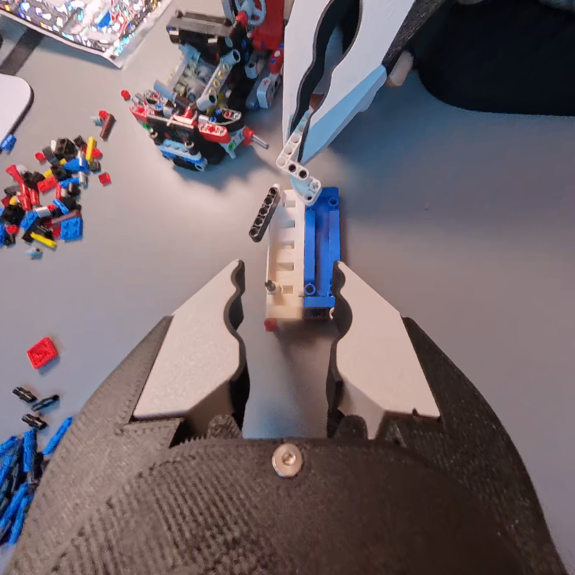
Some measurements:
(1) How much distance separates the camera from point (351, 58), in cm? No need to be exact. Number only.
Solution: 13
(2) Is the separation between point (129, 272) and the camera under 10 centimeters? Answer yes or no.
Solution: No.
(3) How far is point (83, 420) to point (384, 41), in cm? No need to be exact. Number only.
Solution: 19
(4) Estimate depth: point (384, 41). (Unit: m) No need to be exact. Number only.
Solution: 0.12
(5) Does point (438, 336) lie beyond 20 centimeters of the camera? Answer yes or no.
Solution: No.
